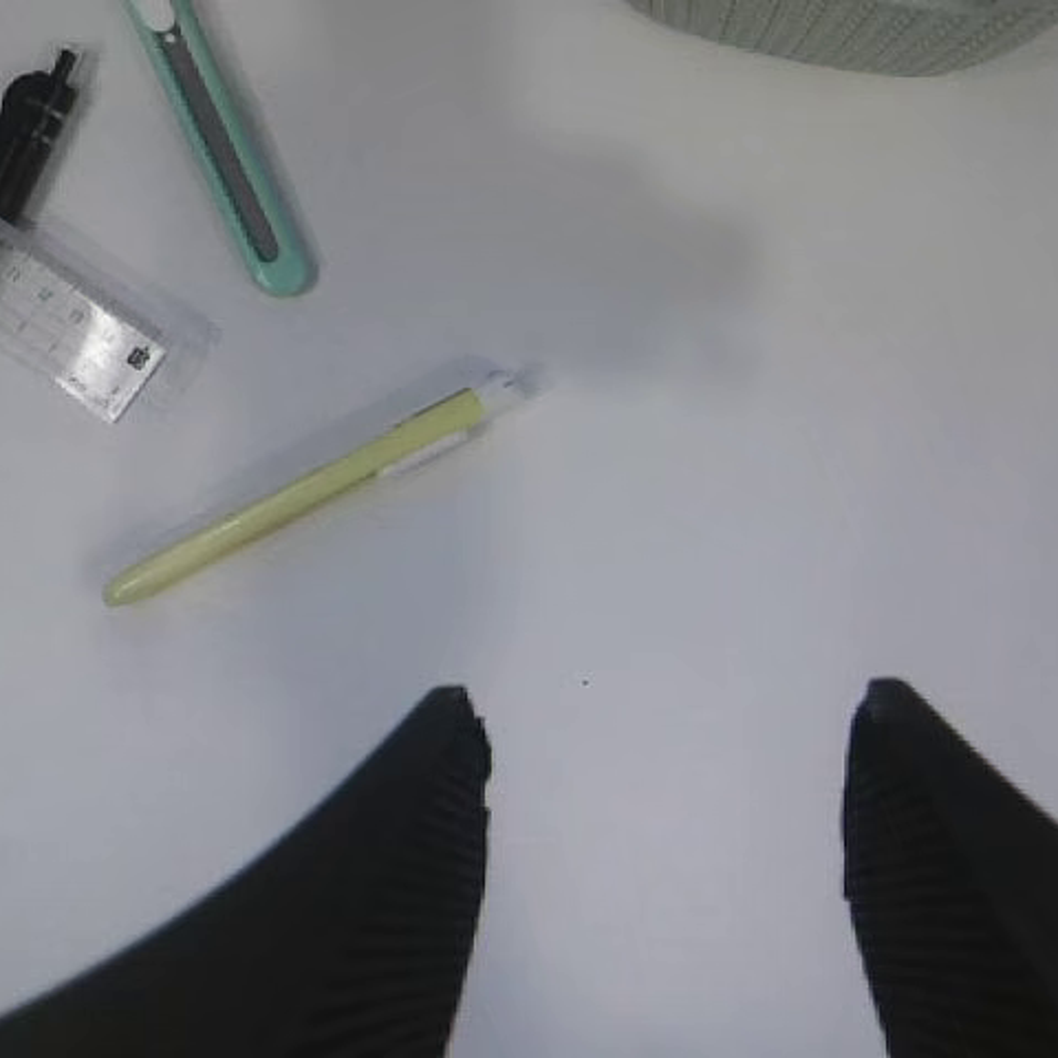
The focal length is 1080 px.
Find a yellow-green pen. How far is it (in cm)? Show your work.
Location: (437, 428)
Opposite edges: (109, 603), (525, 381)
Size in the image = sqrt((525 - 109)^2 + (603 - 381)^2) = 472 px
Physical size ≈ 12.9 cm
Distance = focal length * physical size / size in the image = 1080 * 12.9 / 472 = 29.5 cm
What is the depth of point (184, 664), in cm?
31.3
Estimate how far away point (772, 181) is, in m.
0.33
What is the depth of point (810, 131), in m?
0.33
